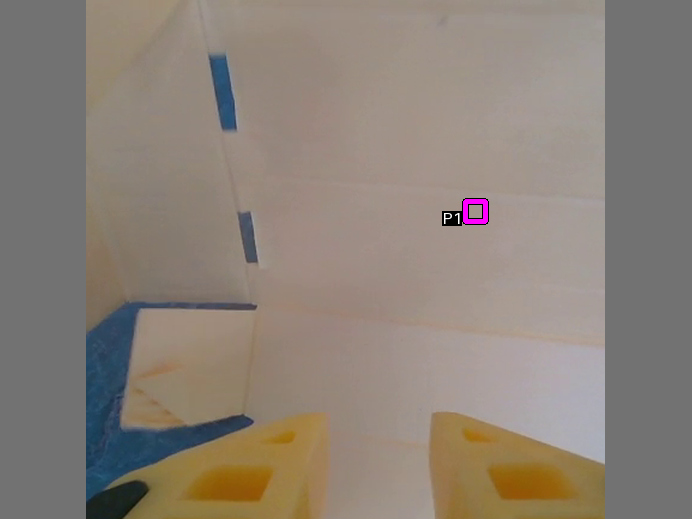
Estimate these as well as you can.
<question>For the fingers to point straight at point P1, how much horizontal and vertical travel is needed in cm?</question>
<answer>2.9 centimetres right, 2.3 centimetres up</answer>
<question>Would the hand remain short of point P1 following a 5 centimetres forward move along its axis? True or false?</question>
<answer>True</answer>
